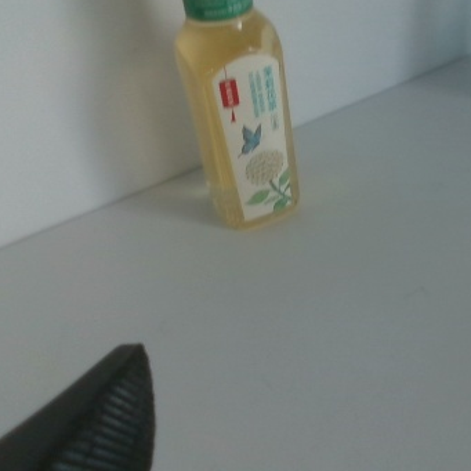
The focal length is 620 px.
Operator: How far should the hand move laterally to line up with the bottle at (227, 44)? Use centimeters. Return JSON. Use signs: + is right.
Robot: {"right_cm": -5.6}
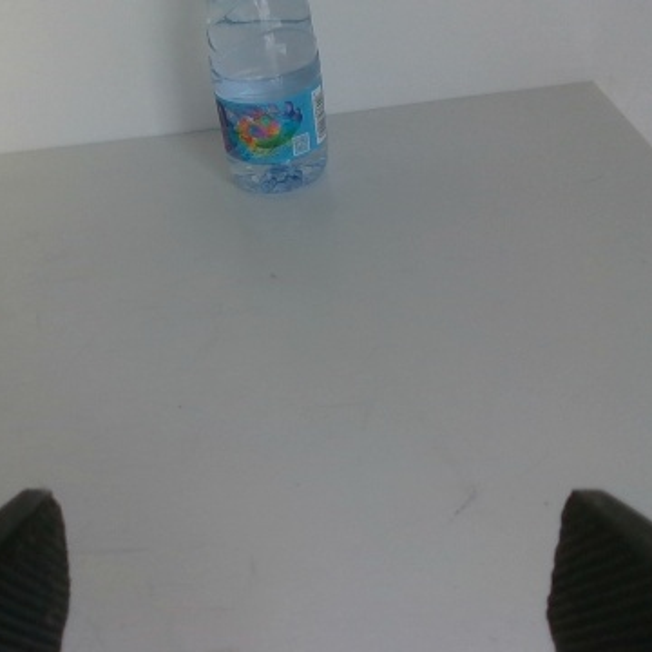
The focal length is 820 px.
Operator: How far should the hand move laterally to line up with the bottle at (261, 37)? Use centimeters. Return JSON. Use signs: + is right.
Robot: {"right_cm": -1.2}
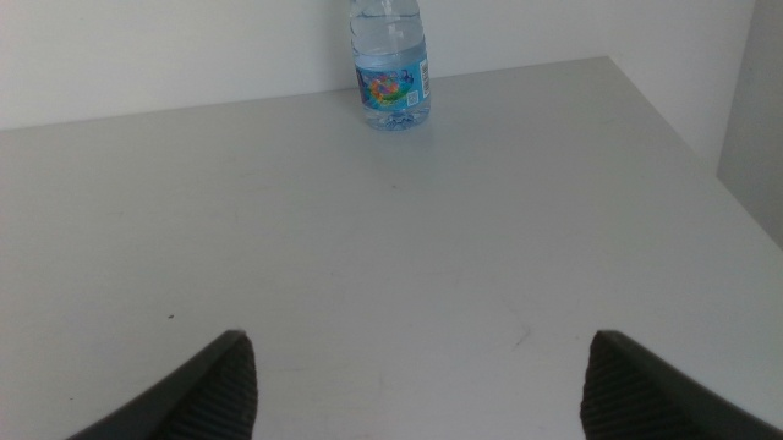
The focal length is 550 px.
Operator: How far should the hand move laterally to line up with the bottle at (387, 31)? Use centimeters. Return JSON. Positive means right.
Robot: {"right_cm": -1.2}
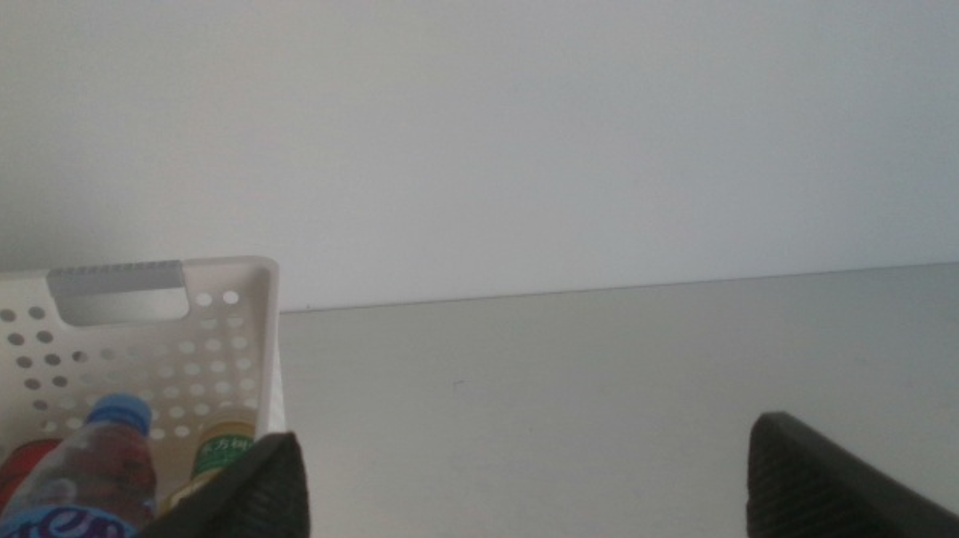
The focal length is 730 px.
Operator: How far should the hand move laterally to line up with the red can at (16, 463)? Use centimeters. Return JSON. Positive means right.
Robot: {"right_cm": -29.4}
